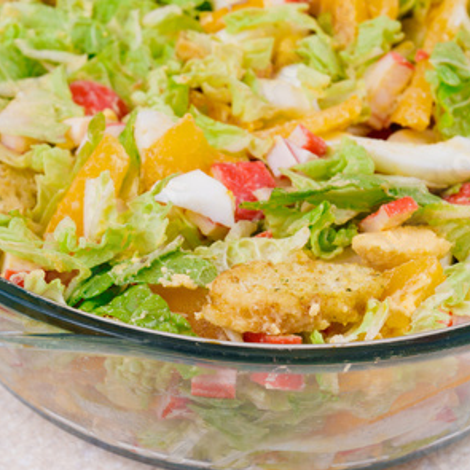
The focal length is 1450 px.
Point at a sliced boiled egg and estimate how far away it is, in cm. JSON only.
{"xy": [432, 160], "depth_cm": 37.6}
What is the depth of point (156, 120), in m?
0.37
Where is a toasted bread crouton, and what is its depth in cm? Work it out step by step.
Position in the image: (290, 297)
Edges: (203, 308), (383, 289)
Size in pixels = sqrt((383 - 203)^2 + (308 - 289)^2) = 181 px
Actual size: about 4.1 cm
Depth = focal length * actual size / size in pixels = 1450 * 4.1 / 181 = 32.8 cm
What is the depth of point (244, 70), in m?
0.40
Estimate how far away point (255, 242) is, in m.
0.35
